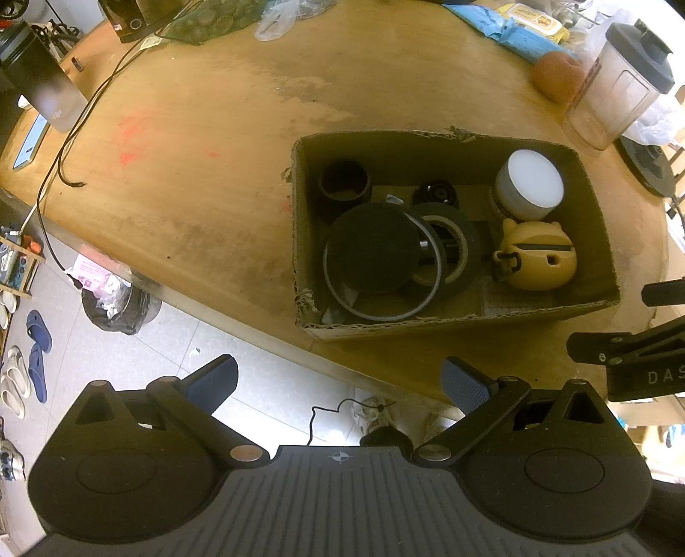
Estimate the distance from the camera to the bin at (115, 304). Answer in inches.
~31.8 inches
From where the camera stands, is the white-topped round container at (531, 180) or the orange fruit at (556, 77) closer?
the white-topped round container
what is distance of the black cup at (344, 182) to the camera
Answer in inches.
~8.9 inches
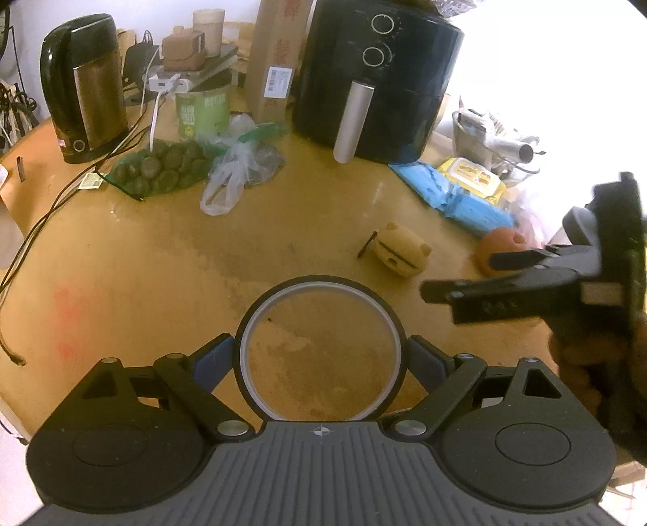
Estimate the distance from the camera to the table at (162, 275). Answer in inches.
~11.9 inches
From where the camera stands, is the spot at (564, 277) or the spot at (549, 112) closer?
the spot at (564, 277)
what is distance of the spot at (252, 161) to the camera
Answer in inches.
~16.1 inches
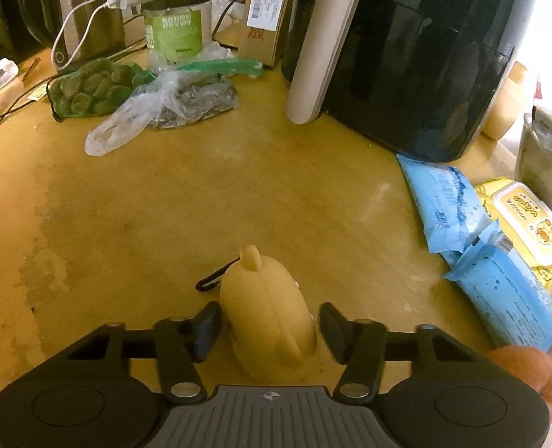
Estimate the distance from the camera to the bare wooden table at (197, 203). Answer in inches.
~8.6 inches
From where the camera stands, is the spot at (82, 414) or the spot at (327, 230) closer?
the spot at (82, 414)
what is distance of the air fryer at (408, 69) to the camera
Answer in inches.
~8.3 inches
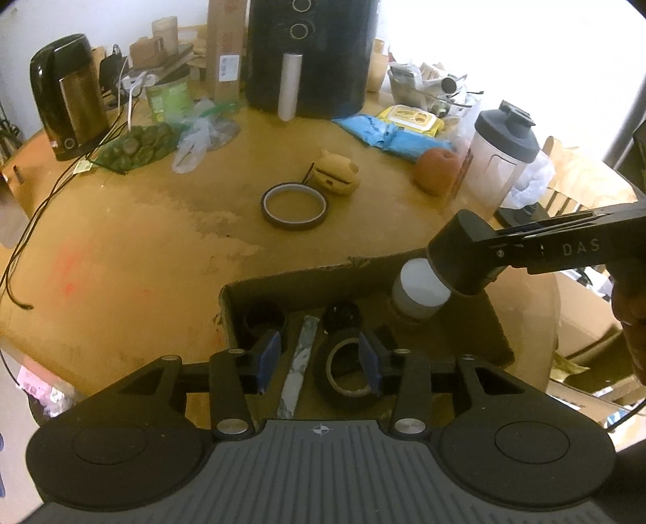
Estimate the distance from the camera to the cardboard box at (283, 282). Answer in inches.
~10.0 inches
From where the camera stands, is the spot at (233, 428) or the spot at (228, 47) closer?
the spot at (233, 428)
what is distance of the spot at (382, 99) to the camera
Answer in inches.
~26.4 inches
